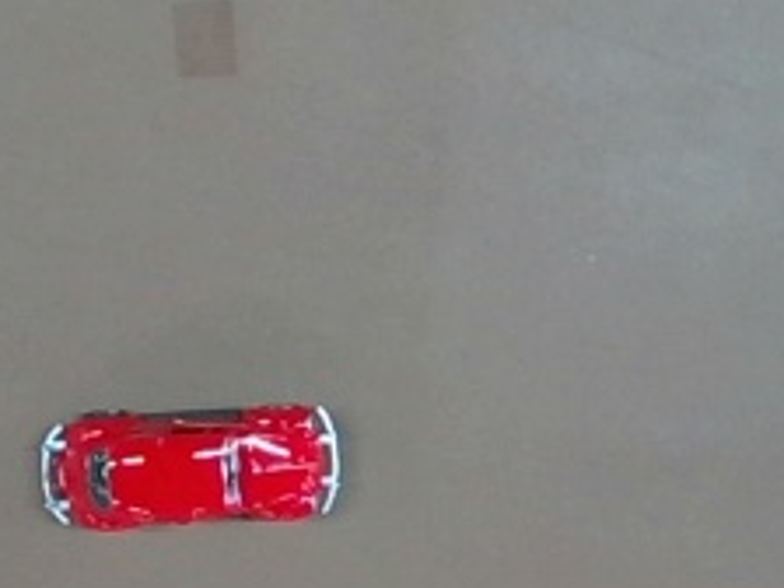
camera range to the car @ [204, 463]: 52.6 cm
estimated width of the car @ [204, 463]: 4.4 cm
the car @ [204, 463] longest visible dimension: 11.9 cm
